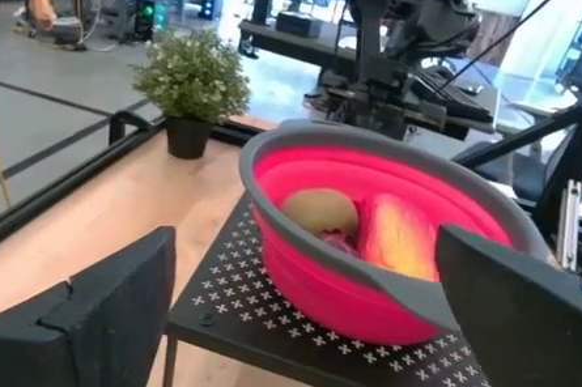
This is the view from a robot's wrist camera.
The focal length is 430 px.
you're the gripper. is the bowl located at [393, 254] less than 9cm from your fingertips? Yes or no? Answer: no
